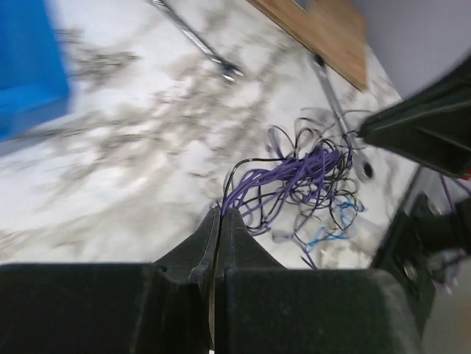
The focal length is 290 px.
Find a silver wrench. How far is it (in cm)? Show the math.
Pixel: (362, 166)
Endpoints: (312, 57), (368, 179)
Apparent size = sqrt((368 - 312)^2 + (179 - 57)^2) = 134 px
True size: about 22.1 cm
Depth = focal length * true size / apparent size = 290 * 22.1 / 134 = 47.8 cm
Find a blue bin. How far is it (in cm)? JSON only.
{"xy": [34, 92], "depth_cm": 17.9}
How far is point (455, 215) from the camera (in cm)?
44.6
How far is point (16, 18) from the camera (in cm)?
16.5
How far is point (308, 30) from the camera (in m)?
0.486
